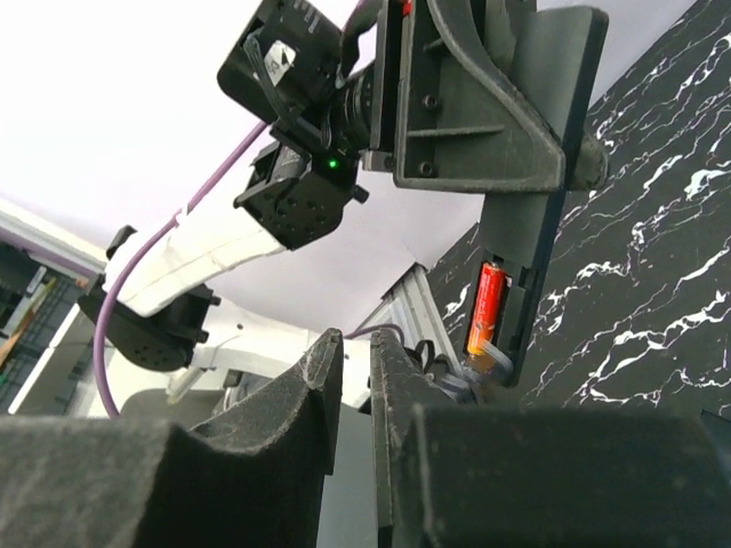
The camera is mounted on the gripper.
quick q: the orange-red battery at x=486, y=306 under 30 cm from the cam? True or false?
true

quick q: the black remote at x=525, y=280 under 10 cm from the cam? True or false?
false

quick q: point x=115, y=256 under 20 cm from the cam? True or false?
false

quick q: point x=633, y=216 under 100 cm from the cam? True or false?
true

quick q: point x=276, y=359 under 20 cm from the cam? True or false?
false

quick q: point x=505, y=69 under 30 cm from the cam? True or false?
true

